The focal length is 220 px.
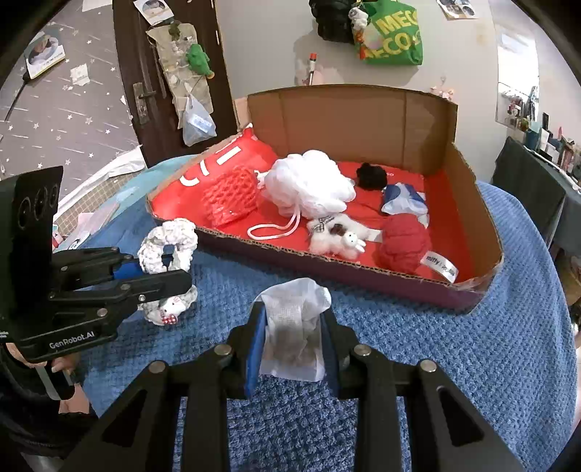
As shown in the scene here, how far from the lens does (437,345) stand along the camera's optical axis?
12.9 cm

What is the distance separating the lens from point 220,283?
20.2cm

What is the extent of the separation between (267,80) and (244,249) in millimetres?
1476

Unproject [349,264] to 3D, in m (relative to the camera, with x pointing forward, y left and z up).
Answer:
(0.143, -0.039, -0.008)

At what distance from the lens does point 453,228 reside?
0.612 ft

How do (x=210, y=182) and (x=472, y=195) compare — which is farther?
(x=210, y=182)

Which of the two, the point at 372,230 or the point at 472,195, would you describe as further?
the point at 372,230

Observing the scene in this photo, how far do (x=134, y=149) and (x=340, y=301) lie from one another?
4.041 feet

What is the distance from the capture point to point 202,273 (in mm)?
213

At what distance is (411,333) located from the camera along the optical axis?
141mm

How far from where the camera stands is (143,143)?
915 millimetres

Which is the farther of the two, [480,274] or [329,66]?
[329,66]

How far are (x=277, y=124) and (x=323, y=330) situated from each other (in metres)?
0.38

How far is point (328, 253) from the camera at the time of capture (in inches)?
8.03

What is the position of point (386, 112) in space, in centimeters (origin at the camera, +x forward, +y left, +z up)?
(26.6, -14.5, 21.2)

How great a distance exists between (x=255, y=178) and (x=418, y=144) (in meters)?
0.25

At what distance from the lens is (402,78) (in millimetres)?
787

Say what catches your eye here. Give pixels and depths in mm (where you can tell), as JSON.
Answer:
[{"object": "small white plush", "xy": [335, 238], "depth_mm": 200}, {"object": "red mesh sponge", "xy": [230, 198]}, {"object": "white sachet", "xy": [294, 326], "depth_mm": 107}, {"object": "green bag", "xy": [393, 35]}, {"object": "blue knitted blanket", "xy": [472, 363]}, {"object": "black pompom", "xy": [370, 176], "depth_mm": 270}]
